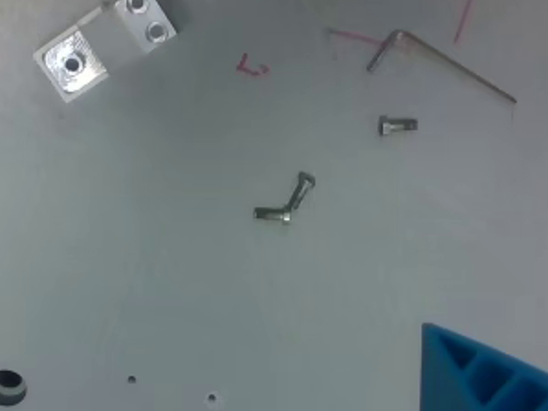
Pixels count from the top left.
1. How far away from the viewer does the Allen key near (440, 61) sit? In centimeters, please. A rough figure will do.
The Allen key near (440, 61) sits about 44 cm away.
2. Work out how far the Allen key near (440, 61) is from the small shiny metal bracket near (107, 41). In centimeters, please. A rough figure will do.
Best guess: 13 cm.
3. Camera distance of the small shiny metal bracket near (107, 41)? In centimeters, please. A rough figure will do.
Approximately 41 cm.
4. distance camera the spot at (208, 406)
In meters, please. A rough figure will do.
Maybe 0.48 m.
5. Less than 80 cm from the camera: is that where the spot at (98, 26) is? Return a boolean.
True
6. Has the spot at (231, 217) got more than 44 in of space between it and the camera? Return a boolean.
False
